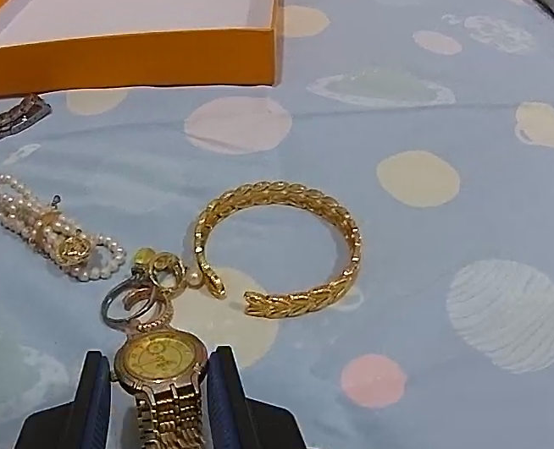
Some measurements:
Which sits in front relative to the camera, the gold watch at x=163, y=391 or the surface at x=232, y=55?
The gold watch at x=163, y=391.
Is it more than 20 centimetres from the camera to the surface at x=319, y=26? Write 1 for yes and 0 for no.
1
Please identify which of the surface at x=252, y=188 and the surface at x=551, y=62 is nearest the camera.
The surface at x=252, y=188.
Are the camera and the surface at x=154, y=130 more than 30 centimetres apart? Write 1 for yes and 0 for no.
0
More than 8 centimetres between the camera and the surface at x=191, y=286? Write 1 for yes and 0 for no.
1
Say how far the surface at x=154, y=130 is from the gold watch at x=163, y=391. Round it. Don't use digits.
Sixteen centimetres.
Depth estimate for the surface at x=364, y=404, please. Round it. Don't use digits.
Fifteen centimetres.
